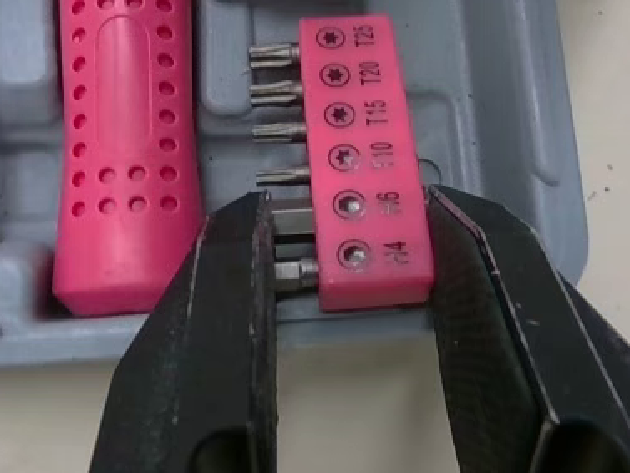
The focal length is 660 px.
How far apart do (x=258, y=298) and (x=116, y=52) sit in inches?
2.15

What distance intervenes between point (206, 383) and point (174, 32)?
67mm

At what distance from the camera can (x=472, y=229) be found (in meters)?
0.077

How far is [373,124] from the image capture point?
9.8 centimetres

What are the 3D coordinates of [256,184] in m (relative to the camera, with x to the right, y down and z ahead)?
(-0.010, -0.009, 0.112)

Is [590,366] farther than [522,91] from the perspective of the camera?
No

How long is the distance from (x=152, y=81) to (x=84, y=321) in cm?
3.9

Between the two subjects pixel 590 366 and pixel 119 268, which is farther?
pixel 119 268

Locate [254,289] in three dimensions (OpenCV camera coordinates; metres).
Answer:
(-0.006, 0.006, 0.070)

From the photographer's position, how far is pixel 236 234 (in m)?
0.078

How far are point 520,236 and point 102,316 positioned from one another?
6.3cm

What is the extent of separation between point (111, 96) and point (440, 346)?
0.203ft

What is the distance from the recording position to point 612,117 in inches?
5.27

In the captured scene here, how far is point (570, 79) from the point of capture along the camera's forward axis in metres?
0.133

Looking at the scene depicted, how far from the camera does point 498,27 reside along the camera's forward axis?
0.380ft

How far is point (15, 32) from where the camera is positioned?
0.365 feet

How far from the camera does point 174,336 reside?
6.6cm

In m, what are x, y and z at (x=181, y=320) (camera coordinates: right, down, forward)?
(-0.013, 0.008, 0.067)

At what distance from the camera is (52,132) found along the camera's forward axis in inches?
4.42

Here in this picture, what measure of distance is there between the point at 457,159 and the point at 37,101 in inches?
2.96

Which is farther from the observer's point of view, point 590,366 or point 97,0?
point 97,0
